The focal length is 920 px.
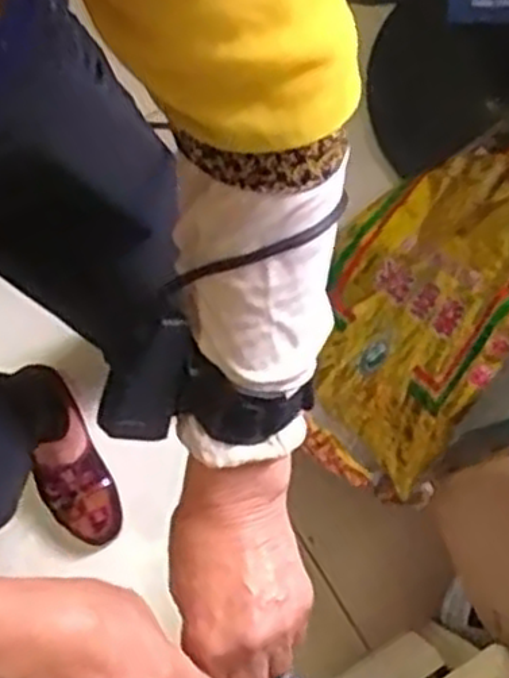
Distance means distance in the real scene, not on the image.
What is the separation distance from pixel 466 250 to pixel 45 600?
718 mm

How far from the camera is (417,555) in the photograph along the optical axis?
1155 millimetres

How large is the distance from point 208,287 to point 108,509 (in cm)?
80.3

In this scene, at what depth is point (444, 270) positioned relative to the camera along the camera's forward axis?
1049 millimetres

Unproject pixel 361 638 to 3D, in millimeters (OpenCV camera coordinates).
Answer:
(137, 384, 1157)

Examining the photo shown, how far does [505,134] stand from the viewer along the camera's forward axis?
1266 millimetres

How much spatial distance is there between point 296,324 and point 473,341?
1.781 ft

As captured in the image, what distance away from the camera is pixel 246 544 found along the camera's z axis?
0.507m

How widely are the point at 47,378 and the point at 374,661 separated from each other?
55.8cm

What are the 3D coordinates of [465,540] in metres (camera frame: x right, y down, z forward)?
(0.207, 0.199, 0.881)

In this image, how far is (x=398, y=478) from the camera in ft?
3.182

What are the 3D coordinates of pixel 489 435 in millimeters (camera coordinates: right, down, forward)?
(259, 106, 987)

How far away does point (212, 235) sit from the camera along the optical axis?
0.434 meters

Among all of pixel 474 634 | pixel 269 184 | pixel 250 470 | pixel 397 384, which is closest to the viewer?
pixel 269 184

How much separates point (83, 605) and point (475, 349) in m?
0.602

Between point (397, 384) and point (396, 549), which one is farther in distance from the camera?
point (396, 549)

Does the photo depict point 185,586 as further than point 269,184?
Yes

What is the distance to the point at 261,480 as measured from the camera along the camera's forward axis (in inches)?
19.83

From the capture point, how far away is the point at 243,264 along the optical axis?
1.417 ft

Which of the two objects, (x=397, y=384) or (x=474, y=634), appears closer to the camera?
(x=474, y=634)

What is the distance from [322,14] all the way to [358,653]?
0.951 metres

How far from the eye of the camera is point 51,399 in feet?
3.978

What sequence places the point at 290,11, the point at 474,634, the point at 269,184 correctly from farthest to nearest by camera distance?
the point at 474,634 → the point at 269,184 → the point at 290,11
